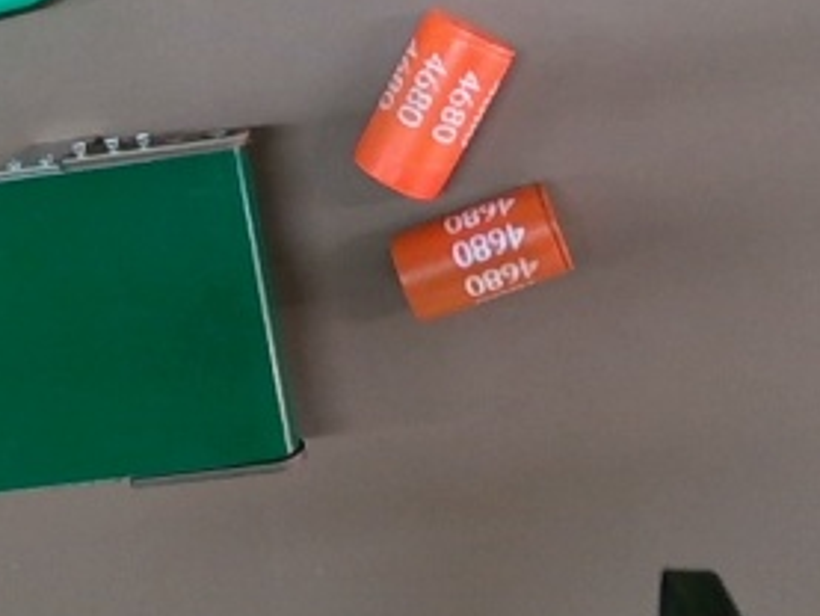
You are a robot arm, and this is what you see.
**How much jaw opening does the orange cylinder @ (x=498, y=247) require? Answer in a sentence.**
My estimate is 1.7 inches.

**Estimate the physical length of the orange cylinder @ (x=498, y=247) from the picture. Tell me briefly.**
Best guess, 3.2 inches.

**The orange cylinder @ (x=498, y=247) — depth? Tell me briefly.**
21.7 inches.

